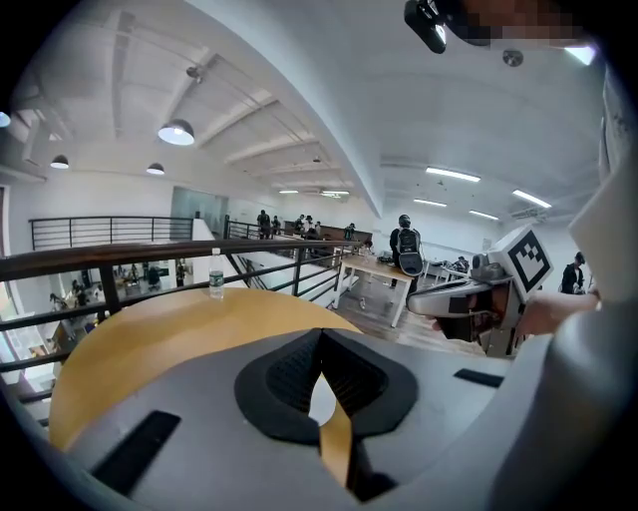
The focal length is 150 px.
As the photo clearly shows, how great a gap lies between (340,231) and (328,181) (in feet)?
7.019

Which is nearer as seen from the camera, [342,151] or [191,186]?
[342,151]

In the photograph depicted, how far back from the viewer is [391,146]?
10.403 feet

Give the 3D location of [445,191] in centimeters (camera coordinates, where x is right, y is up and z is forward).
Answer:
(473.4, 237.5, 445.7)

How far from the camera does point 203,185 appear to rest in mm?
4554

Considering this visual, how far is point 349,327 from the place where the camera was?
1.937 feet

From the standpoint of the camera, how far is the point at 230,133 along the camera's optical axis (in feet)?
11.184

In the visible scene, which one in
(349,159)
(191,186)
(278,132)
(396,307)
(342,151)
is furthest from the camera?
(191,186)

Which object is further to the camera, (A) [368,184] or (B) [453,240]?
(B) [453,240]

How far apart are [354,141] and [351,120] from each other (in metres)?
0.317

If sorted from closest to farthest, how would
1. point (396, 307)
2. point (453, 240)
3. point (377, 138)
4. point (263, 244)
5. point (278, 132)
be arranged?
point (263, 244) → point (396, 307) → point (377, 138) → point (278, 132) → point (453, 240)

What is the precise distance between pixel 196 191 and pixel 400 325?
7.121 meters

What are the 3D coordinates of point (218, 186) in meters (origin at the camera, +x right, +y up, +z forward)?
(-4.058, 2.744, 5.116)

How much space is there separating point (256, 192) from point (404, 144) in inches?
255.89

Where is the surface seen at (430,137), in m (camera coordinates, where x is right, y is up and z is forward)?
(2.444, 2.583, 2.368)

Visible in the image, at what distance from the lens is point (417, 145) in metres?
2.800

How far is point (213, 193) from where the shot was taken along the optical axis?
4.989 metres

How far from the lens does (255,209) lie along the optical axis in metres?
6.942

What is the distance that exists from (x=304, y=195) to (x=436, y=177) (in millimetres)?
5176

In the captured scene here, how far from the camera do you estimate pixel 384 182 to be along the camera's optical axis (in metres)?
5.177

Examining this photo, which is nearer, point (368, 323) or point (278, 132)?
point (368, 323)

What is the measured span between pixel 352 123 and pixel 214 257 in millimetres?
2387

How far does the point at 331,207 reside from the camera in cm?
620.4
